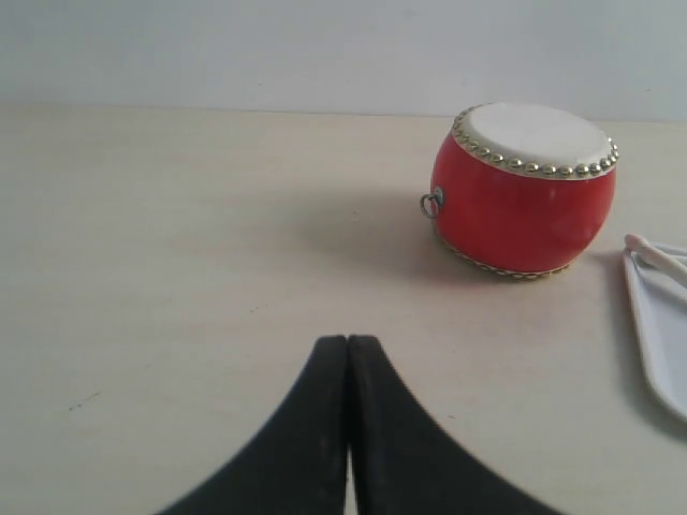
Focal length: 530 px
**Question:** With pixel x growing to the right, is the x of the drum minus the x of the whitish drumstick positive or negative?
**Answer:** Negative

**Question:** Cutting a strip off one side of this photo to lose the drum but keep the whitish drumstick, which side should I cut, left or right?
**Answer:** Left

